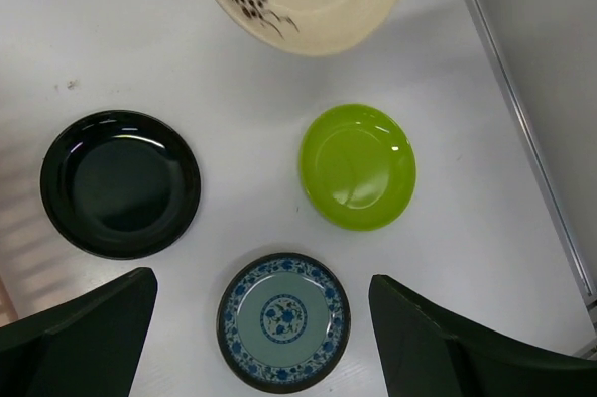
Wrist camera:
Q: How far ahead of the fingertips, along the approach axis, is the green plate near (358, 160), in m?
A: 0.289 metres
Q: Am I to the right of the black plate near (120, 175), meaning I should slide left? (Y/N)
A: Y
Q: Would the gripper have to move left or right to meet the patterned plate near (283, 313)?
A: Right
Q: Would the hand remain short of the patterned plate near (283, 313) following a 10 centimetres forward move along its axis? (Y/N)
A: Y
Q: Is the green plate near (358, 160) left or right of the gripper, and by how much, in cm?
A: Right 10.2 centimetres
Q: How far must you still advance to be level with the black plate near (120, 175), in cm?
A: 21.6 centimetres
